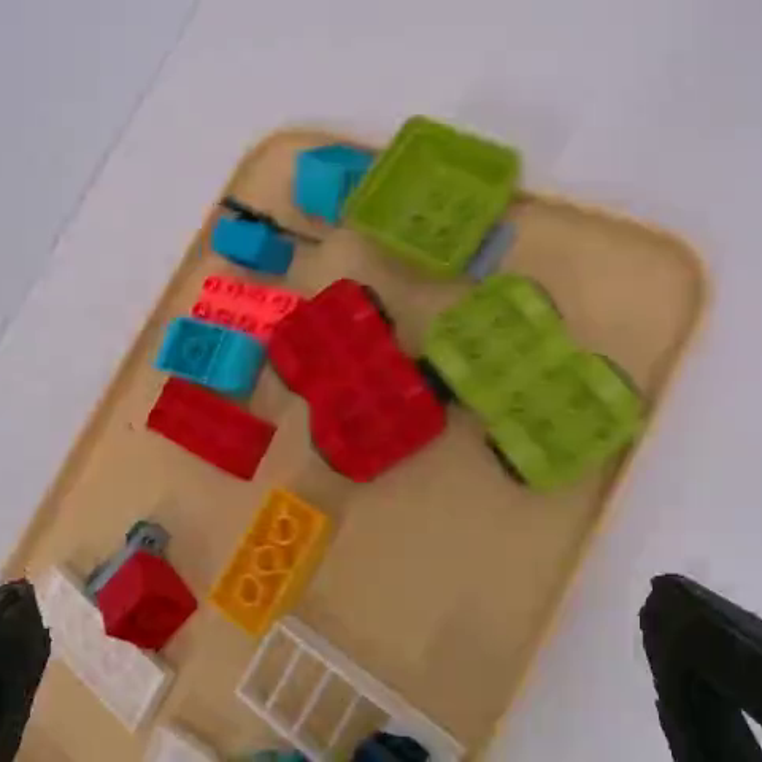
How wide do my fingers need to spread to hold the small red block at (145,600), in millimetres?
It's about 42mm across.
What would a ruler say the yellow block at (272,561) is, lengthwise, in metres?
I make the yellow block at (272,561) about 0.066m.
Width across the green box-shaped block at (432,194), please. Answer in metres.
Close to 0.066m.
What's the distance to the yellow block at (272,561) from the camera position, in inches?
Somewhere near 11.6in.
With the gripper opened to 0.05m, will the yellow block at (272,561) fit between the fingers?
Yes
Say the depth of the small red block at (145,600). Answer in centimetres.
Looks like 29.8cm.
